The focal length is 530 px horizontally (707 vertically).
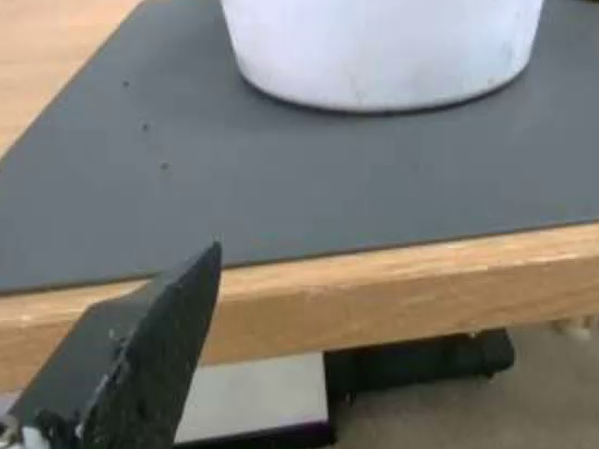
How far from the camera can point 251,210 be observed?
223mm

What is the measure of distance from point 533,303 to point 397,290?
0.05 meters

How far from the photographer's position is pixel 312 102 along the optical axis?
283mm

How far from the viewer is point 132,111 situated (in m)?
0.32

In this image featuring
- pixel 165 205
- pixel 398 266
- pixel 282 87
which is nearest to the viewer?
pixel 398 266

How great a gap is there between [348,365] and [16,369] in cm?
105.2

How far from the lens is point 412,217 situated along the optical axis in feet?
0.68

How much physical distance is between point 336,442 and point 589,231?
99.4 cm

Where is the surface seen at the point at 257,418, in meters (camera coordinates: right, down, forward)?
(-0.085, 0.309, 1.139)

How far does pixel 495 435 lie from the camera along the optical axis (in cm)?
106.2

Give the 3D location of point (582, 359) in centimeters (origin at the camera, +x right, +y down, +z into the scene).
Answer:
(67.7, 24.1, 118.3)

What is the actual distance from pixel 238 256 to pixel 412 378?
107.3 centimetres

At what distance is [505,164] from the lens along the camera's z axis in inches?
9.01

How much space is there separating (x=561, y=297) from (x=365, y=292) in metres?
0.07

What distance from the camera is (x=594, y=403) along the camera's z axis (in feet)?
3.54

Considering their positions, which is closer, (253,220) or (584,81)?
(253,220)

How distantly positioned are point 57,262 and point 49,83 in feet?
0.64

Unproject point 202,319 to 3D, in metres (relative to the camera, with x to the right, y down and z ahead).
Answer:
(-0.021, 0.016, 0.122)

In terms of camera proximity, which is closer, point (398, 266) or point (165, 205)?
point (398, 266)

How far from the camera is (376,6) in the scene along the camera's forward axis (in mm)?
249

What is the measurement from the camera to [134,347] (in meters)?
0.10

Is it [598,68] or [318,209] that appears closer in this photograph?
[318,209]

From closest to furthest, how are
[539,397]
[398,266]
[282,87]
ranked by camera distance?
[398,266]
[282,87]
[539,397]
